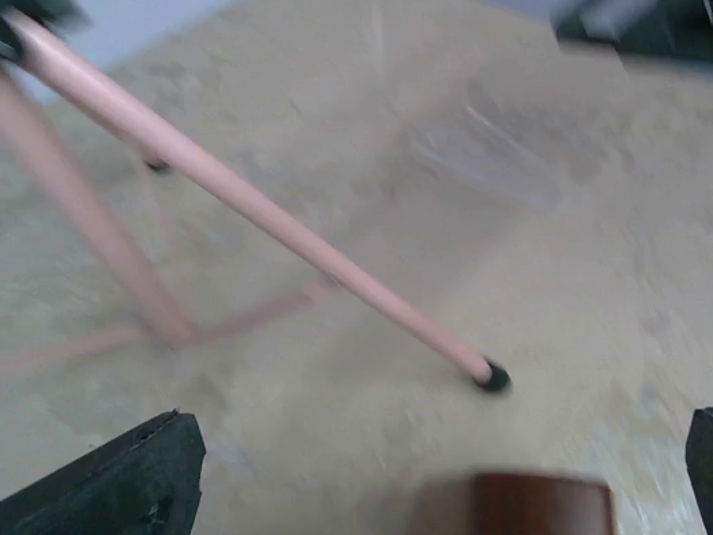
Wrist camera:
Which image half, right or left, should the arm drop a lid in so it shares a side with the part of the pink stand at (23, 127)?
left
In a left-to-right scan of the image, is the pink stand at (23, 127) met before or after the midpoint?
before
